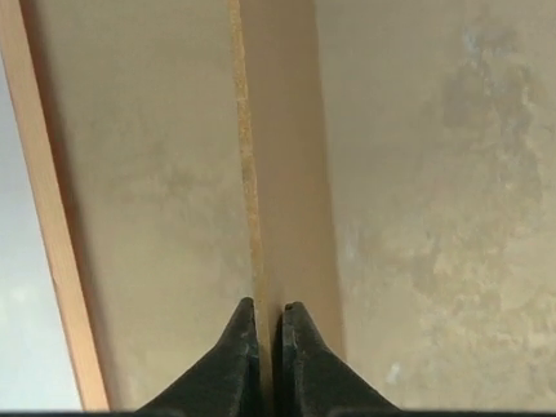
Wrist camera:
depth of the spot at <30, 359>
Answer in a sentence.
I'd estimate 359mm.
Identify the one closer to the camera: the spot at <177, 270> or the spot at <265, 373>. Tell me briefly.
Looks like the spot at <265, 373>.
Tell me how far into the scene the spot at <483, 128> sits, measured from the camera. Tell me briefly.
Roughly 434mm.
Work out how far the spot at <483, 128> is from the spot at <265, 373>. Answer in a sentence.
I get 388mm.
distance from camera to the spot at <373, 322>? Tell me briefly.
409mm or so.
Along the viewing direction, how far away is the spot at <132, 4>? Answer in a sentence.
It's roughly 385mm from the lens.
